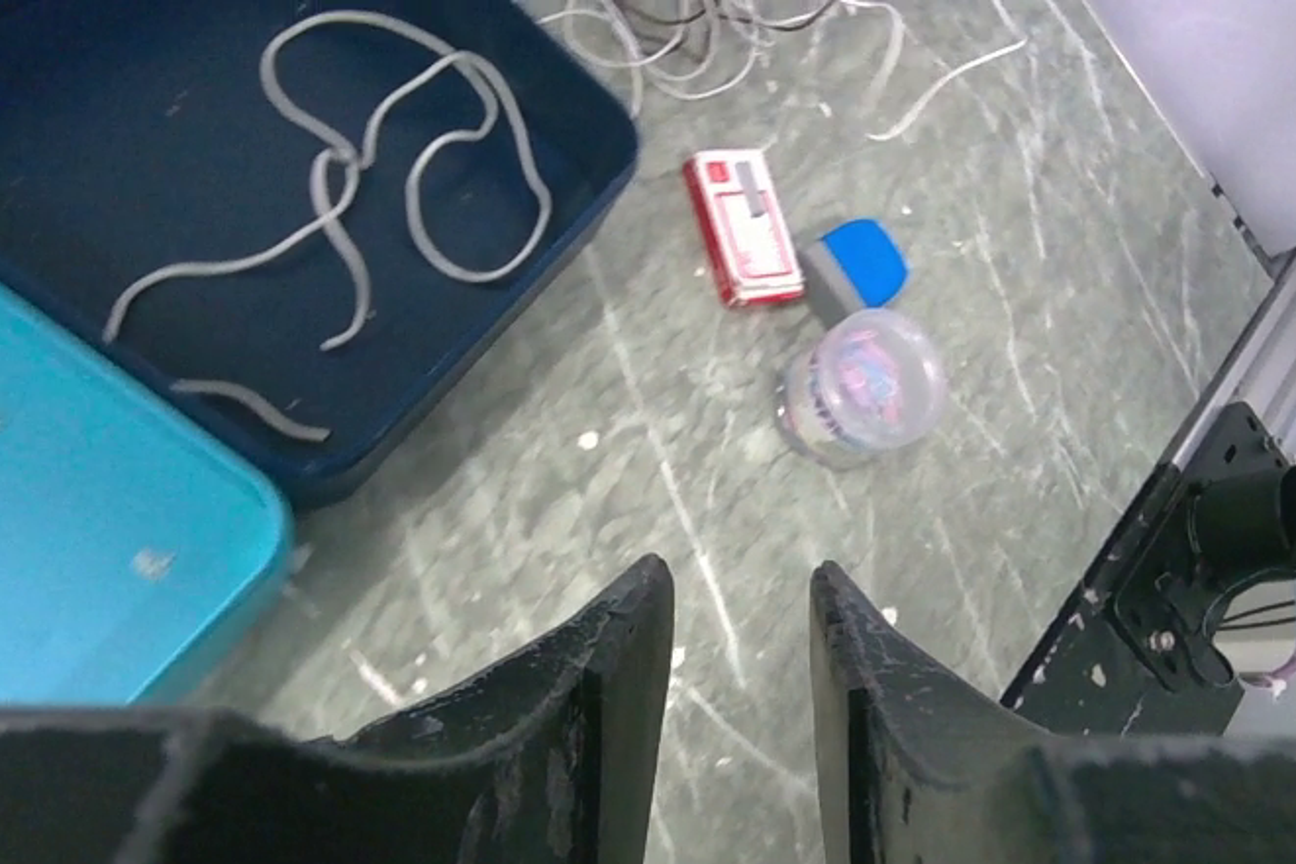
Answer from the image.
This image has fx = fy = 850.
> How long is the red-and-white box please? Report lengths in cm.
7.4 centimeters
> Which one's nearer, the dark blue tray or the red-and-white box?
the dark blue tray
